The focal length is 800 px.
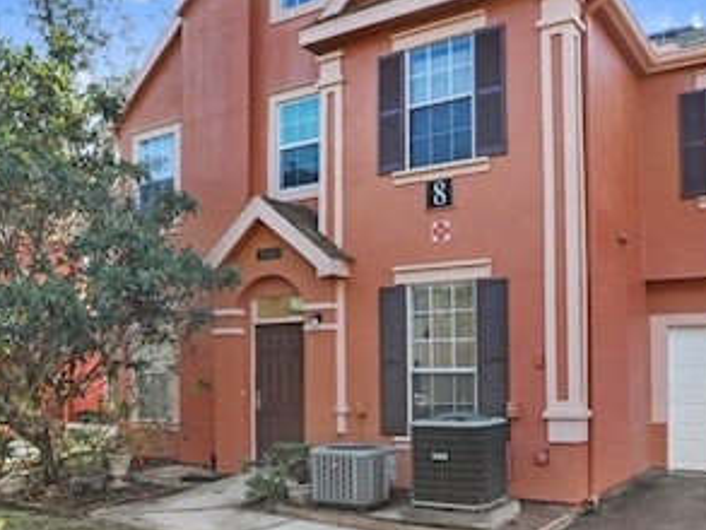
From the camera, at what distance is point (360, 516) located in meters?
8.54

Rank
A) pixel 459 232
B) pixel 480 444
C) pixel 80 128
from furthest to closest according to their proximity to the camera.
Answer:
pixel 80 128 → pixel 459 232 → pixel 480 444

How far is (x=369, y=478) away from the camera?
8.87 m

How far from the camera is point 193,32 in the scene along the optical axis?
47.0ft

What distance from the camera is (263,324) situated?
1174 centimetres

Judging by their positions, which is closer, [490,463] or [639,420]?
[490,463]

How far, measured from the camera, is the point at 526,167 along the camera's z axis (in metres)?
9.58

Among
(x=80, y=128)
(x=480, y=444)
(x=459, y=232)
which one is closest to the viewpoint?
(x=480, y=444)

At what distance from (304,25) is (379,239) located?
431 cm

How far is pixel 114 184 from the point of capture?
37.6 feet

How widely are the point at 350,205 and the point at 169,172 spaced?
4.83m

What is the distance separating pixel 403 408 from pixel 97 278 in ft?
13.5

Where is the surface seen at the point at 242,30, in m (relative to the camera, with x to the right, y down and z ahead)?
(-1.82, -3.83, 13.64)

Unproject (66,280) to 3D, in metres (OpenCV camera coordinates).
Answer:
(-3.52, 0.21, 9.90)

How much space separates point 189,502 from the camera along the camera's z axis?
32.6 ft

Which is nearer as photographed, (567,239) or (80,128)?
(567,239)

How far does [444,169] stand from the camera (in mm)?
10219

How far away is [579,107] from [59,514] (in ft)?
25.8

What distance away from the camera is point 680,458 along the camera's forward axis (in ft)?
36.4

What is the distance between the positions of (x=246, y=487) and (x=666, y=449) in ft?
19.5

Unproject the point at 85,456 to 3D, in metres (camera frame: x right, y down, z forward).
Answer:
(-3.68, 2.65, 10.86)

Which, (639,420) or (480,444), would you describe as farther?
(639,420)

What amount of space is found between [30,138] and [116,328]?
268cm
